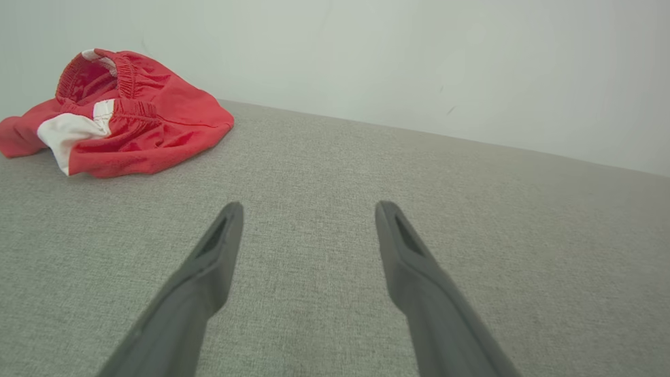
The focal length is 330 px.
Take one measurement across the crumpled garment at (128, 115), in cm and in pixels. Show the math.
Actual size ≈ 22.1 cm
Edge pixels: (31, 108), (233, 123)
Apparent size = sqrt((233 - 31)^2 + (123 - 108)^2) = 203 px
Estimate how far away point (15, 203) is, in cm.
23.7
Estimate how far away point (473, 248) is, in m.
0.26
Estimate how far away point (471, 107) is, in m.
0.63
